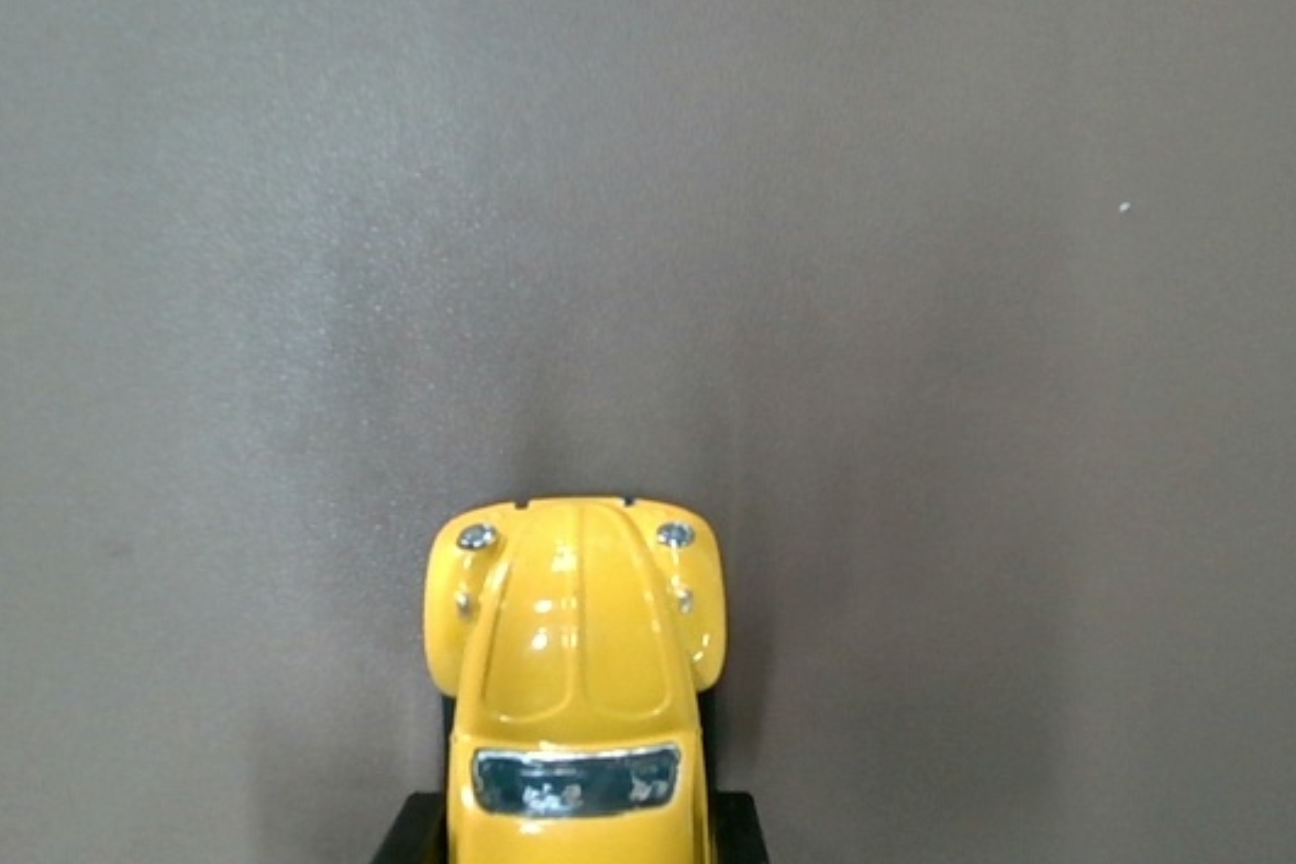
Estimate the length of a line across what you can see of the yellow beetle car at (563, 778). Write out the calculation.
Real size: about 3.8 cm
Opposite edges: (451, 779), (707, 777)
Size in the image = sqrt((707 - 451)^2 + (779 - 777)^2) = 256 px
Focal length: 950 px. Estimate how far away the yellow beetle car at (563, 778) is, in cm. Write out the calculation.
Depth = focal length * real size / size in the image = 950 * 3.8 / 256 = 14.1 cm
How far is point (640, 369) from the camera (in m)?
0.164
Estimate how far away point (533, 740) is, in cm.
13.6
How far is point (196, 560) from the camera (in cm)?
15.9
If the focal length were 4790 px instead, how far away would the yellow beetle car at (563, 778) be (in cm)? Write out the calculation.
Depth = focal length * real size / size in the image = 4790 * 3.8 / 256 = 71.1 cm
